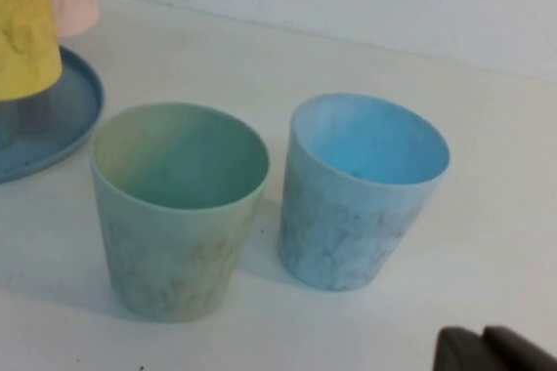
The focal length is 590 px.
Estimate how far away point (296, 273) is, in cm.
33.0
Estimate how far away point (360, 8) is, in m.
0.55
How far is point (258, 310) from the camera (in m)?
0.31
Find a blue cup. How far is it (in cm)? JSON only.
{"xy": [361, 189], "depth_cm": 26.3}
